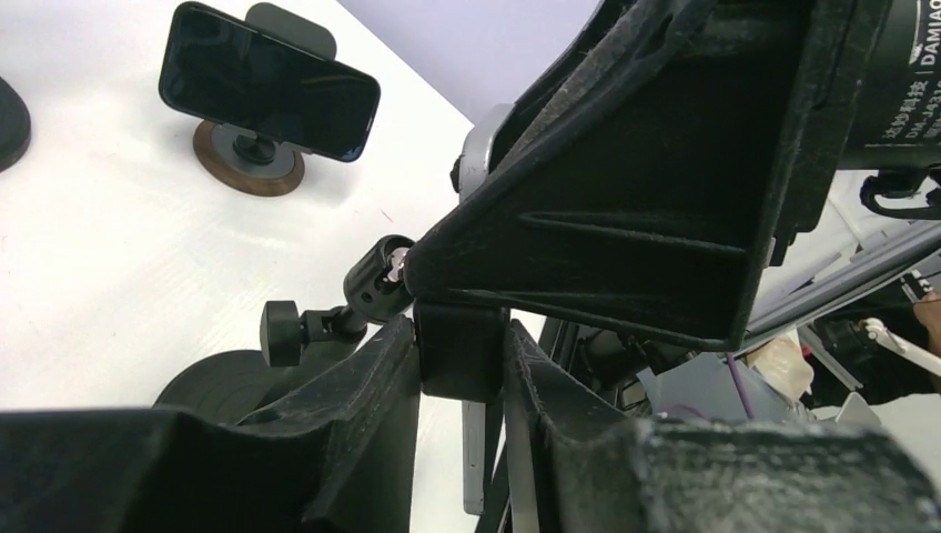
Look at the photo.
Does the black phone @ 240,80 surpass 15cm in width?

no

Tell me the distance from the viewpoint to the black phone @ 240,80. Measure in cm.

34.9cm

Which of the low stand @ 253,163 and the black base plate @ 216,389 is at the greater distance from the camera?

the low stand

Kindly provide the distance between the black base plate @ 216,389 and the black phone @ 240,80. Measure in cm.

21.9cm

